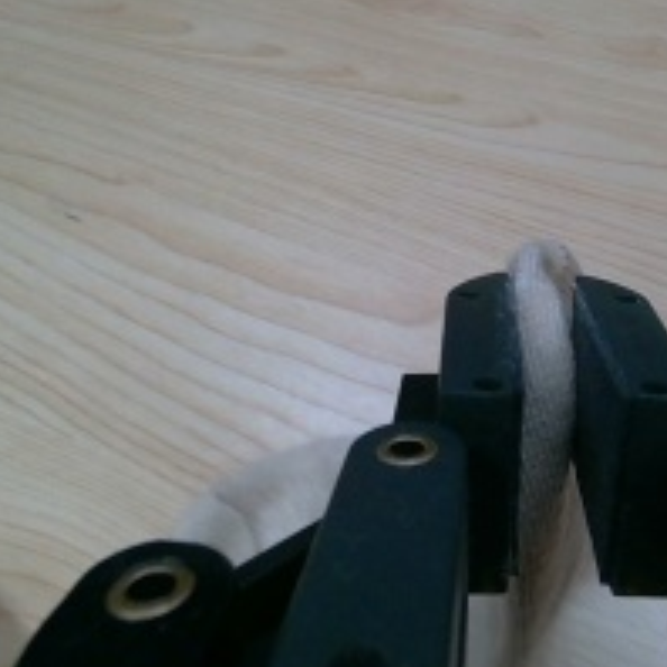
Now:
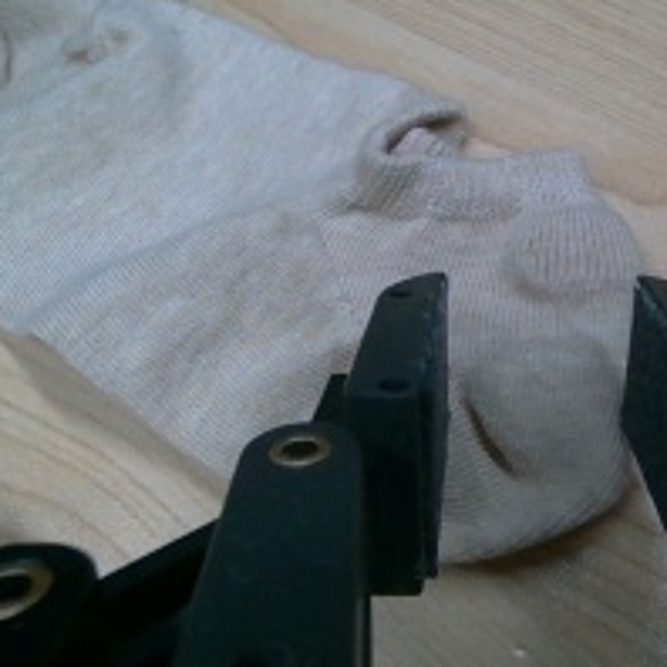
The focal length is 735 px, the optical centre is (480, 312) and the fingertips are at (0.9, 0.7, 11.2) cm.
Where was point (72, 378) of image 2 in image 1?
[25, 493]
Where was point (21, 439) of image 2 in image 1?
out of view
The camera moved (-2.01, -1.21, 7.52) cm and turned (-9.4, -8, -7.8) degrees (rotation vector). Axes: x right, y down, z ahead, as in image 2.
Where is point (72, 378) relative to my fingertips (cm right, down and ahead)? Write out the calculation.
Same point in image 1: (25, 493)
Lens distortion: small
Corrected for the turn = (25, 493) rotated by (9.4, 8, 7.8) degrees = (153, 310)
Disparity in x = 153 − 72 = 81 px
Pixels from centre = 153 − 480 = -327 px
Depth = (focal length × move right − pixels from centre × move ahead) / disparity = (735 × (-2.01) − (-327) × 7.52) / 81 = (-1477.35 − (-2459.04)) / 81 = 981.69 / 81 = 12.1 cm
Right of the camera = (x − centre x) × depth / focal length = (72 − 480) × 12.1 / 735 = -6.7 cm
Down from the camera = (y − centre y) × depth / focal length = (378 − 312) × 12.1 / 735 = 1.1 cm
From the fingertips = (right, down, depth) − fingertips = (-6.7, 1.1, 12.1) − (0.9, 0.7, 11.2) = (-7.6, 0.4, 0.9) cm
Is that point where the fingertips would close? no
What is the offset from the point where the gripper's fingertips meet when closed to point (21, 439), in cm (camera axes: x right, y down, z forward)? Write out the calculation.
Same point in image 1: out of view, so can't triangulate
Depth by eye ≈ 12.1 cm
Right of the camera = (x − centre x) × depth / focal length = (21 − 480) × 12.1 / 735 = -7.6 cm
Down from the camera = (y − centre y) × depth / focal length = (439 − 312) × 12.1 / 735 = 2.1 cm
From the fingertips = (right, down, depth) − fingertips = (-7.6, 2.1, 12.1) − (0.9, 0.7, 11.2) = (-8.5, 1.4, 0.9) cm
Is that point where the fingertips would close? no
